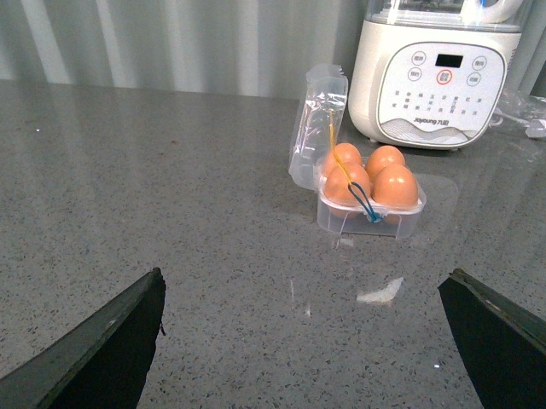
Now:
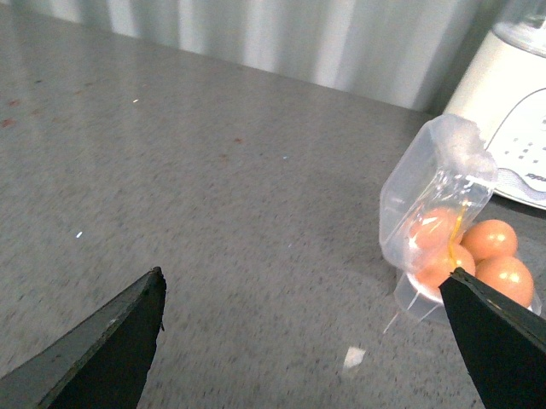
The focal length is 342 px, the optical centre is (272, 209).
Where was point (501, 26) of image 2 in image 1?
[369, 13]
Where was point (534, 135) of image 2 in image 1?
[409, 86]
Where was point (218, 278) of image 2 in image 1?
[163, 233]
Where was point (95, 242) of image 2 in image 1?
[47, 227]
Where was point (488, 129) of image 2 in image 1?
[375, 89]
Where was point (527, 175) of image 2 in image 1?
[415, 120]
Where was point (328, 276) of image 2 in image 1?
[260, 218]
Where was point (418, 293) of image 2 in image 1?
[330, 208]
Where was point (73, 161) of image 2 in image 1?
[20, 176]
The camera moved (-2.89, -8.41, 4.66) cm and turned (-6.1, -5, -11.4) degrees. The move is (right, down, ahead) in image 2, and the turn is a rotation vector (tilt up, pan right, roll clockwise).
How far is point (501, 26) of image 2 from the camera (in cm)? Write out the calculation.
Match in image 1: (369, 13)
Lens distortion: small
Corrected for the turn = (369, 13) rotated by (6.1, 5, 11.4) degrees = (455, -17)
Disparity in x = 455 - 501 = -46 px
Pixels from centre = 455 - 272 = 183 px
Depth = (focal length * move right - pixels from centre * move ahead) / disparity = (342 * (-2.89) - 183 * 4.66) / (-46) = (-988.38 - 852.78) / (-46) = -1841.16 / (-46) = 40.0 cm
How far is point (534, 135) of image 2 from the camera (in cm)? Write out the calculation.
Match in image 1: (409, 86)
Lens distortion: small
Corrected for the turn = (409, 86) rotated by (6.1, 5, 11.4) degrees = (479, 73)
Disparity in y = 73 - 135 = -62 px
Pixels from centre = 73 - 209 = -136 px
Depth = (focal length * move down - pixels from centre * move ahead) / disparity = (342 * (-8.41) - (-136) * 4.66) / (-62) = (-2876.22 - (-633.76)) / (-62) = -2242.46 / (-62) = 36.2 cm
